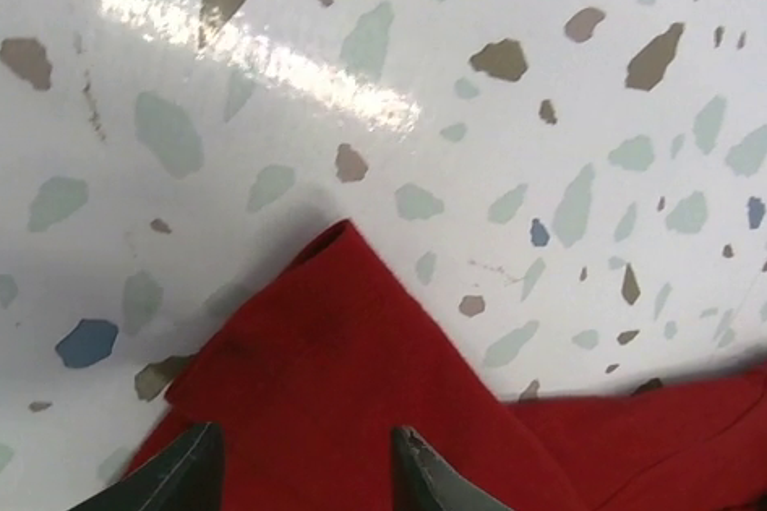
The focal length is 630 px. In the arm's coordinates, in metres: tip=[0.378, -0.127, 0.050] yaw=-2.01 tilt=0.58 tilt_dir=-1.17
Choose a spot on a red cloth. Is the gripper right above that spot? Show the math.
Red cloth: at (331, 359)
Where the gripper would land: (262, 375)
Error right in the image: about 0.020 m
Error up in the image: about 0.003 m
Image right, in the arm's axes = (cos(yaw), sin(yaw)) = (cos(-2.01), sin(-2.01)) = (-0.425, -0.905)
Image up, in the arm's axes = (-sin(yaw), cos(yaw)) = (0.905, -0.425)
Move = error right * image right + error up * image up = 0.020 * (-0.425, -0.905) + 0.003 * (0.905, -0.425) = (-0.006, -0.019) m
Goal = tip + move = (0.378, -0.127) + (-0.006, -0.019) = (0.372, -0.146) m
Length of the move = sqrt((-0.006)^2 + (-0.019)^2) = 0.01992 m
Lined up (within 0.02 m)? 0.01992 < 0.02, so yes
